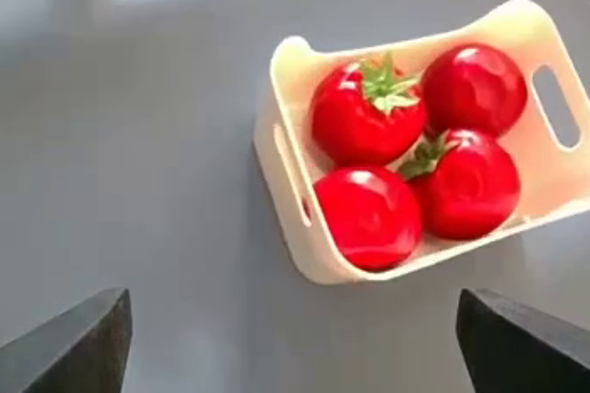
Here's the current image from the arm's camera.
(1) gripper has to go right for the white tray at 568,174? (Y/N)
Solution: Y.
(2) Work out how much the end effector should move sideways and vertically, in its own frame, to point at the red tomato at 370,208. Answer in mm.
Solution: Right by 49 mm, then down by 39 mm.
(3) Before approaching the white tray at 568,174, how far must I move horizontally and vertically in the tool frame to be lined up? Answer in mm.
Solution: Right by 189 mm, then down by 35 mm.
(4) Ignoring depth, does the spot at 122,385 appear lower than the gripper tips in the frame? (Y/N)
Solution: Y.
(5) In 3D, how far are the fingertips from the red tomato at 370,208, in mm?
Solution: 198 mm.
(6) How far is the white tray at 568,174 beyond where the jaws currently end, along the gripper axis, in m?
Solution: 0.246 m.
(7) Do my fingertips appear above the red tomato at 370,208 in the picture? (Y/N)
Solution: N.
